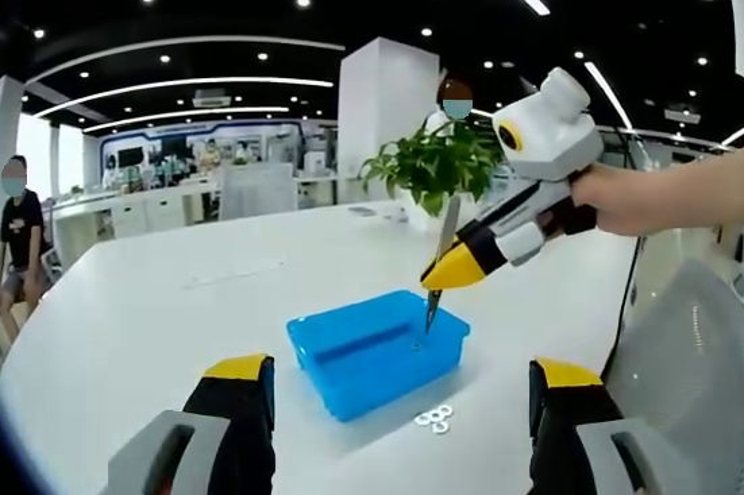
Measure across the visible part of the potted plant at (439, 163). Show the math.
Physical span ≈ 32.1 cm
Edges: (404, 206), (470, 126)
Span in the image = √((470 − 404)² + (206 − 126)²) = 104 px
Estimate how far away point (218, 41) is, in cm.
243.1
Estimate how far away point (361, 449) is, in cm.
18.2
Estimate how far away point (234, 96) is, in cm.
418.6
